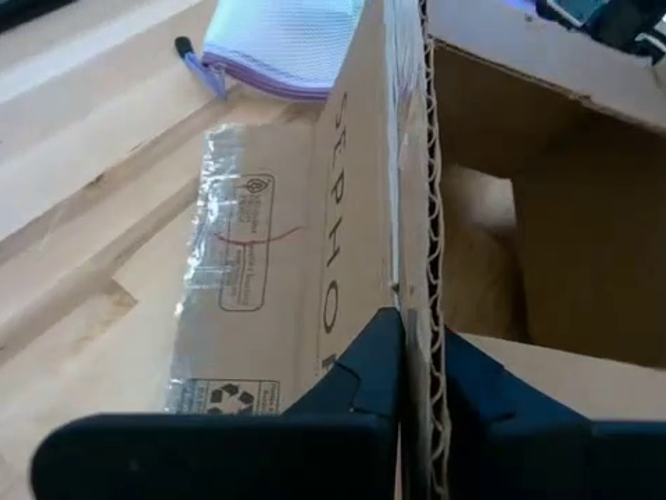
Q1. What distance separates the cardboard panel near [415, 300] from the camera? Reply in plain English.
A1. Roughly 0.088 m.

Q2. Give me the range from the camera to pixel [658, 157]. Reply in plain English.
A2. The depth is 0.229 m.

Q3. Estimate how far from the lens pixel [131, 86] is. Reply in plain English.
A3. Roughly 0.357 m from the viewpoint.

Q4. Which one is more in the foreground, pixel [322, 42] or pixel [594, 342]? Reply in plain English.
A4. Pixel [594, 342] is in front.

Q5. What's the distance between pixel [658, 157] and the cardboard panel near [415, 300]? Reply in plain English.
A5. It's about 0.218 m.

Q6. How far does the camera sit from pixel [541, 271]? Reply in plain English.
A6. About 0.309 m.

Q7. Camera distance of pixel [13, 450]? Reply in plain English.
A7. Close to 0.241 m.

